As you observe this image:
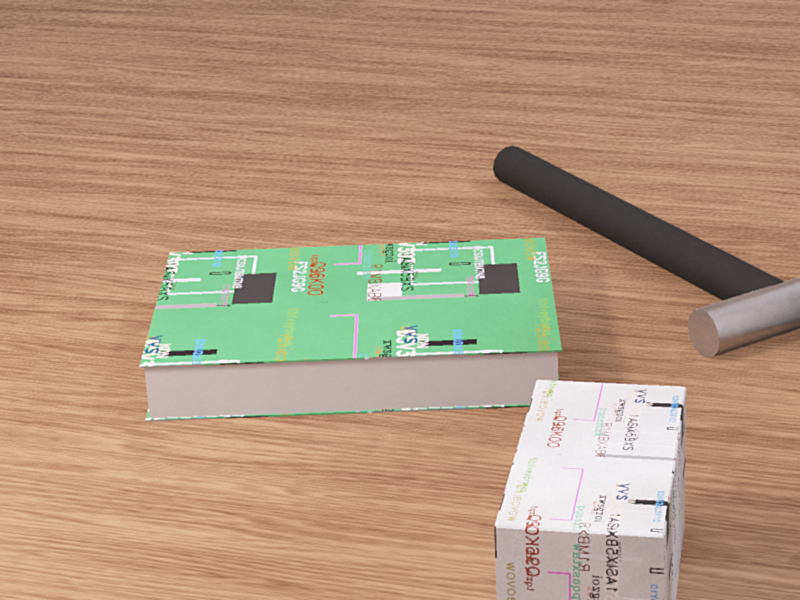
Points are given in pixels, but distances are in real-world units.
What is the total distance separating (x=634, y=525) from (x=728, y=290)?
14.18 inches

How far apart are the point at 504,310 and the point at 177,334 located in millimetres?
171

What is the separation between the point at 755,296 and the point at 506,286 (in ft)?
0.43

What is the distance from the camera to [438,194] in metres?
1.32

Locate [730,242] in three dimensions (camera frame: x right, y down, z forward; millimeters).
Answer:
(196, -34, 1234)

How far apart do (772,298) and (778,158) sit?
274 millimetres

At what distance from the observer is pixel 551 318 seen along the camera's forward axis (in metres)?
1.07

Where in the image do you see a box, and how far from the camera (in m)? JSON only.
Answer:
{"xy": [595, 495], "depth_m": 0.823}

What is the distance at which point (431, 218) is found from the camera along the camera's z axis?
4.228ft

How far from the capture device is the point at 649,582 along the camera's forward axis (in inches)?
31.59

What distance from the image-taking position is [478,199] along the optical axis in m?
1.31

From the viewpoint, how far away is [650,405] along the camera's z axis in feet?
2.92

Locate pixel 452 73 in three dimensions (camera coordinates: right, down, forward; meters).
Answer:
(0.039, -0.169, 1.543)

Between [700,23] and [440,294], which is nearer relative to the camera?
[440,294]

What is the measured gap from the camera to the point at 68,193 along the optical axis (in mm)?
1356

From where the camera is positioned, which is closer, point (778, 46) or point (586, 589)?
point (586, 589)

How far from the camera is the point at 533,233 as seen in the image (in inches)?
49.59

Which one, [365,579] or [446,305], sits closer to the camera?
[365,579]
